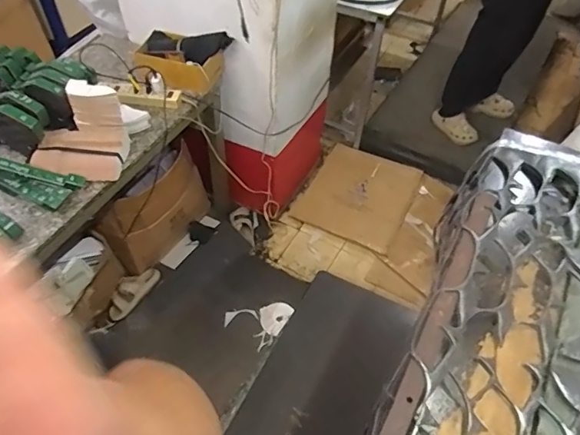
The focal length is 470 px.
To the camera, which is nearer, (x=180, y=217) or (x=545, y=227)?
(x=545, y=227)

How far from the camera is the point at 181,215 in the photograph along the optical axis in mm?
1998

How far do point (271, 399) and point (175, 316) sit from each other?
1.706 ft

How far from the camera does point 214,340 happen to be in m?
1.79

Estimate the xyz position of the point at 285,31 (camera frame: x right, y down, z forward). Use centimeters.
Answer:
(-1.6, -58.9, 148.7)

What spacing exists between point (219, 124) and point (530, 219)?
1.20 meters

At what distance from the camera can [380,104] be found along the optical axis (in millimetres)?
2753

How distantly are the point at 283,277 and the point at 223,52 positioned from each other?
94.6cm

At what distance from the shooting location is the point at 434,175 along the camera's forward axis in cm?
251.0

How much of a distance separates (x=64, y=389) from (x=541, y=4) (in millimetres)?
2306

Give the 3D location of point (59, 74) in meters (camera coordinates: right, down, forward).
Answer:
(-0.710, -0.439, 1.402)

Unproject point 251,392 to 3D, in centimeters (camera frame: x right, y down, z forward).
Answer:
(-13.6, 61.1, 163.7)

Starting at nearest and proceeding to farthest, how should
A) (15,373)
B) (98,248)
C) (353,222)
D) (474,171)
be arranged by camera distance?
(15,373), (474,171), (98,248), (353,222)

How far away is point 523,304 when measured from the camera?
760 mm

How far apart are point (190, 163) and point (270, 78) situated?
1.765 ft

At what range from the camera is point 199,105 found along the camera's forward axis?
62.58 inches

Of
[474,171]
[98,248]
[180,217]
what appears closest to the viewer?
[474,171]

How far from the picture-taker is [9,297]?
0.12m

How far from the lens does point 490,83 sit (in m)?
2.34

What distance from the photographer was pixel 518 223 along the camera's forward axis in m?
0.87

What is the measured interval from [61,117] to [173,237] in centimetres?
77.4

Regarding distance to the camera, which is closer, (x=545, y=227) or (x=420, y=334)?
(x=420, y=334)

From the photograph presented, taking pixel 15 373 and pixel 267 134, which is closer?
pixel 15 373
